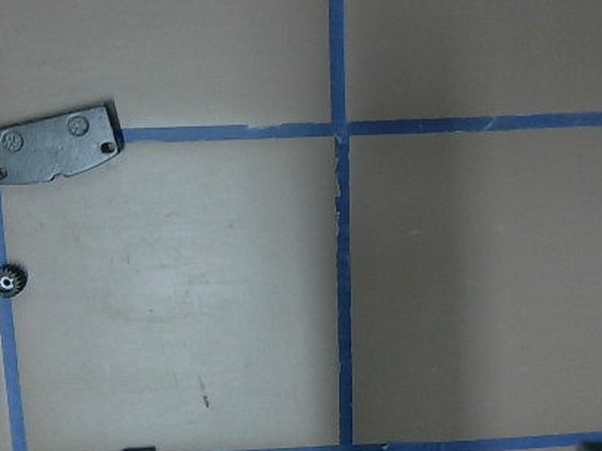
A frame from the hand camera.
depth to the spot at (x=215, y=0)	17.6in
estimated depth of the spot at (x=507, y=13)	17.8in
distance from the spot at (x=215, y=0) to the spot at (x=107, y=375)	10.8in
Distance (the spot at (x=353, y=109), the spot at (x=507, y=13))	4.8in
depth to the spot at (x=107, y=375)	19.6in
